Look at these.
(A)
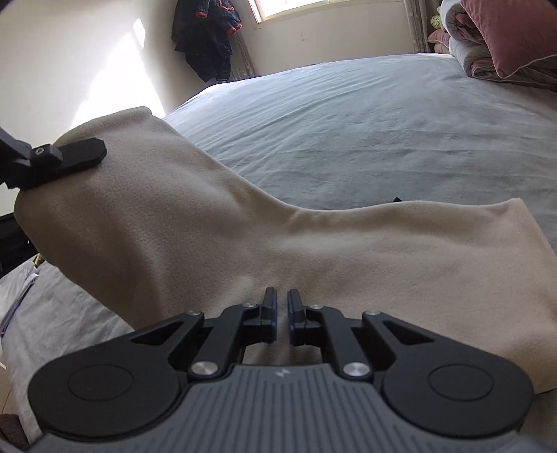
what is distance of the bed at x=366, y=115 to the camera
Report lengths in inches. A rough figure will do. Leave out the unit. 16
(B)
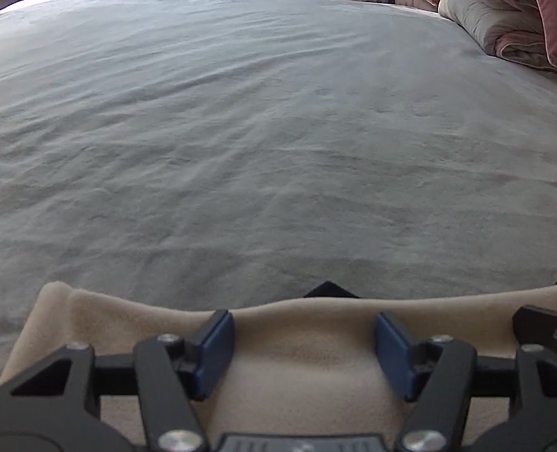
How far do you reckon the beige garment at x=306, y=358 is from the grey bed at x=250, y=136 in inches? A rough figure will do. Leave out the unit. 8
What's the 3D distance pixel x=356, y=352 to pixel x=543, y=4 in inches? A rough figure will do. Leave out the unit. 30
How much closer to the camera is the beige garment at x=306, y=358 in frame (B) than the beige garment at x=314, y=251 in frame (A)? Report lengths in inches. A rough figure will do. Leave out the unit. 1
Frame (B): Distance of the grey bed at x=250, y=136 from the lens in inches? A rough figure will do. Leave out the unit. 12
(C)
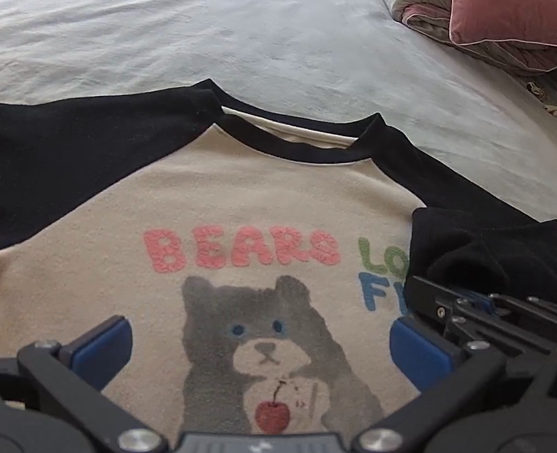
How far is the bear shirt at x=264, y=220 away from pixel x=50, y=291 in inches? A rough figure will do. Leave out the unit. 5
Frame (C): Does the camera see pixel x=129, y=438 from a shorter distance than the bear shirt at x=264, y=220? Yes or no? yes
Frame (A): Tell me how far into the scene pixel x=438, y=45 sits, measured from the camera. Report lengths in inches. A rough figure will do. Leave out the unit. 47
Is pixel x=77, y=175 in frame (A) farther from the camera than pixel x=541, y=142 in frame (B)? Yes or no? no
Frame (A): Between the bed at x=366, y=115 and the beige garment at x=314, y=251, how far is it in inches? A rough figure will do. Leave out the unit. 14
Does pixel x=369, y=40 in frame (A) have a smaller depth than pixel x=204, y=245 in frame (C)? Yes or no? no
